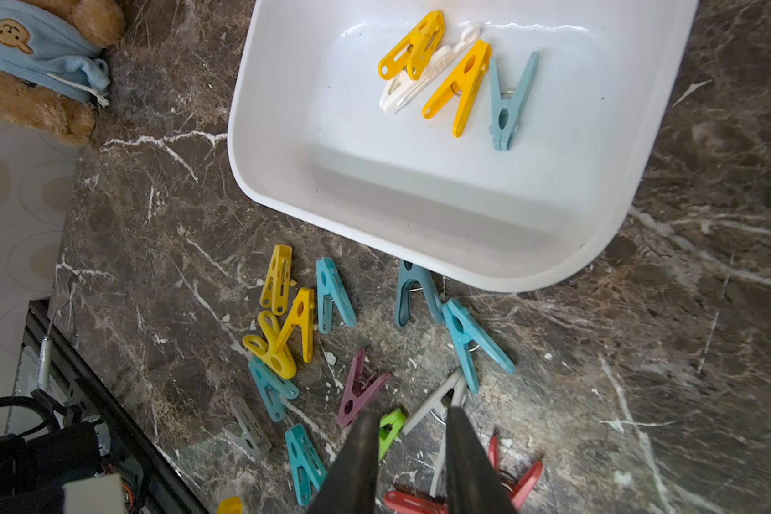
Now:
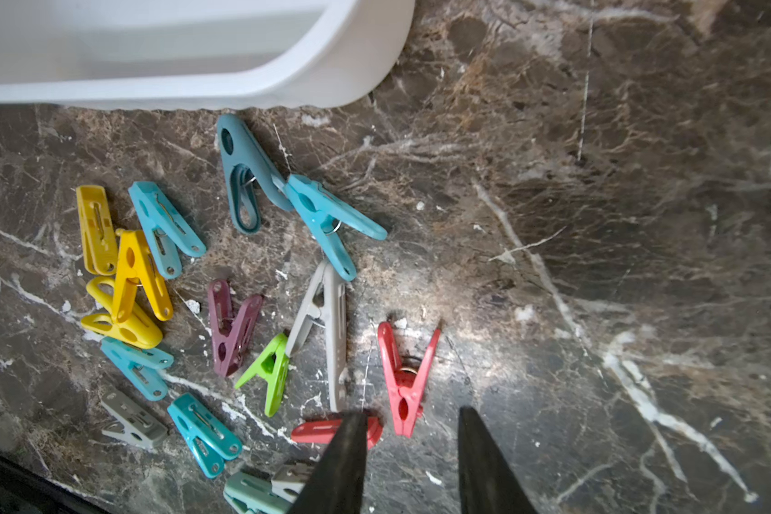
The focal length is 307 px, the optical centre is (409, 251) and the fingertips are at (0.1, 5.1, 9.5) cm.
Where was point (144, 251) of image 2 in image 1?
[310, 307]
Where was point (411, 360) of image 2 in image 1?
[507, 476]
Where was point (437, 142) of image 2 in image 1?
[575, 314]
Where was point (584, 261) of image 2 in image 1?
[689, 456]
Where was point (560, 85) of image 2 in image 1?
[691, 311]
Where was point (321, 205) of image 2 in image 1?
[468, 331]
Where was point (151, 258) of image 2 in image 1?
[315, 314]
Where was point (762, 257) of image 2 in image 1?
out of view
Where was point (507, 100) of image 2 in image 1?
[643, 305]
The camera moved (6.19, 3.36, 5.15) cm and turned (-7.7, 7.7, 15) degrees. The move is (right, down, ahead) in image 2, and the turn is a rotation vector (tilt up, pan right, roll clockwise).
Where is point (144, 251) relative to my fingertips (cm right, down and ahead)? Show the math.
In image 1: (310, 307)
Lens distortion: small
With the camera's turn undone = (310, 307) rotated by (7.7, -7.7, -15) degrees = (279, 297)
Parallax in x = 279 - 144 = 135 px
Pixels from centre = 279 - 409 = -130 px
Depth = (focal length * move right - pixels from centre * move ahead) / parallax = (307 * 6.19 - (-130) * 5.15) / 135 = (1900.33 - (-669.5)) / 135 = 2569.83 / 135 = 19.0 cm
Right of the camera = (x - centre x) * depth / focal length = (144 - 409) * 19.0 / 307 = -16.4 cm
Down from the camera = (y - centre y) * depth / focal length = (251 - 251) * 19.0 / 307 = 0.0 cm
Offset = (right, down, depth) - fingertips = (-16.4, 0.0, 19.0) - (0.1, 5.1, 9.5) = (-16.5, -5.1, 9.5) cm
Between the fingers? no
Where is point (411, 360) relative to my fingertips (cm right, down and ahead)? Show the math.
In image 1: (507, 476)
Lens distortion: small
With the camera's turn undone = (507, 476) rotated by (7.7, -7.7, -15) degrees = (501, 388)
Parallax in x = 501 - 411 = 90 px
Pixels from centre = 501 - 409 = 92 px
Depth = (focal length * move right - pixels from centre * move ahead) / parallax = (307 * 6.19 - 92 * 5.15) / 90 = (1900.33 - 473.8) / 90 = 1426.53 / 90 = 15.9 cm
Right of the camera: about 0.1 cm
Down from the camera: about 5.3 cm
Offset = (right, down, depth) - fingertips = (0.1, 5.3, 15.9) - (0.1, 5.1, 9.5) = (0.0, 0.2, 6.4) cm
Between the fingers? no
